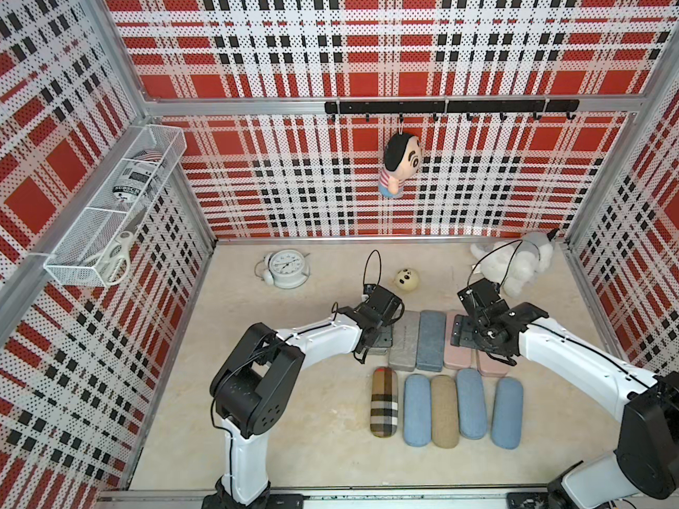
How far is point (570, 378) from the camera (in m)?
0.540
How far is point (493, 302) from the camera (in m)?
0.688
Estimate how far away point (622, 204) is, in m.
1.035
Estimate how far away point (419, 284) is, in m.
1.123
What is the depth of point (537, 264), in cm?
110.0
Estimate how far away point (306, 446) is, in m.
0.846
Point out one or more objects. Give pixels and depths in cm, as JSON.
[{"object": "white alarm clock", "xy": [284, 269], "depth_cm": 110.9}]
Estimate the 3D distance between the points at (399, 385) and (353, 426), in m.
0.141
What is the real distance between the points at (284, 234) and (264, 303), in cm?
28.4
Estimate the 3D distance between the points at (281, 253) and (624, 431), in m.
0.927
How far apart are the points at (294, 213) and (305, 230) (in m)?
0.078
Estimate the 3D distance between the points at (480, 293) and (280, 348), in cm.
36.2
